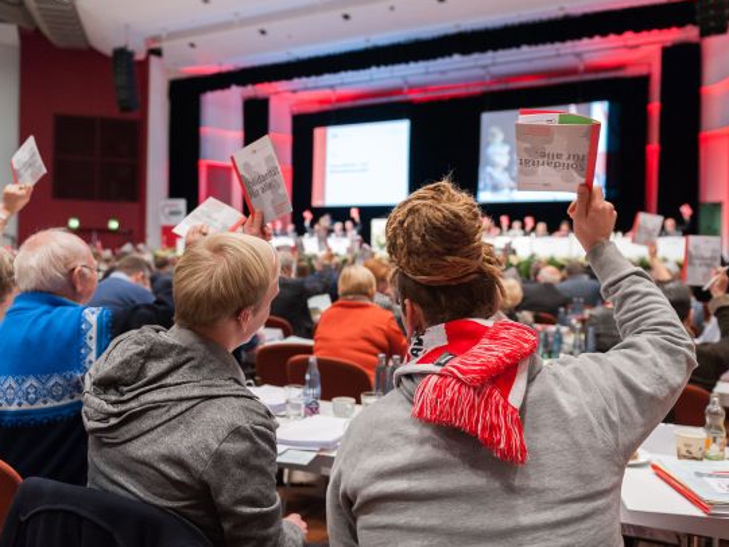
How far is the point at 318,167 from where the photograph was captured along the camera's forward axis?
56.0ft

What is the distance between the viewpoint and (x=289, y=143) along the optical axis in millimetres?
17709

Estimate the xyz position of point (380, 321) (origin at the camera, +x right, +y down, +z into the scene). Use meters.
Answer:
(0.09, 0.25, 3.69)

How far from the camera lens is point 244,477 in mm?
1339

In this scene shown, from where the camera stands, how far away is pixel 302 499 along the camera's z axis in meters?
3.88

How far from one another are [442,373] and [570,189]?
483 mm

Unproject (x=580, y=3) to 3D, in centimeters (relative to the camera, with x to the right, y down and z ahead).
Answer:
(341, -428, 1095)

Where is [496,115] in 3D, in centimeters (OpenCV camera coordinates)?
(281, -337, 1479)

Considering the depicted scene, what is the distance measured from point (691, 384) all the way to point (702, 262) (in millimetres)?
1826

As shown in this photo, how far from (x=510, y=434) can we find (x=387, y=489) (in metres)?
0.20

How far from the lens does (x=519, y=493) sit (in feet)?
3.36

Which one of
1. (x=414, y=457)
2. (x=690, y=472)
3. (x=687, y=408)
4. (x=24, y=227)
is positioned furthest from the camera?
(x=24, y=227)

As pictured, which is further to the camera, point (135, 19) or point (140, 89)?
point (140, 89)

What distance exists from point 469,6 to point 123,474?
36.5 feet

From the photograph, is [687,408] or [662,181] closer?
[687,408]

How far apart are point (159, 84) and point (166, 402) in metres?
14.6

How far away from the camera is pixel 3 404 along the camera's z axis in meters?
1.82

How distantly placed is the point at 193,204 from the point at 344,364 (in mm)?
12073

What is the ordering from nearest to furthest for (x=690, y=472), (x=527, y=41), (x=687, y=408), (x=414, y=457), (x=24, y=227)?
(x=414, y=457) < (x=690, y=472) < (x=687, y=408) < (x=527, y=41) < (x=24, y=227)

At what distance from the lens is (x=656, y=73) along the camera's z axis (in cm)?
1342

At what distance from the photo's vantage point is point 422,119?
15.6 m

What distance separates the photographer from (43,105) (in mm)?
14165

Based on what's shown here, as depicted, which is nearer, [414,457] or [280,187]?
[414,457]
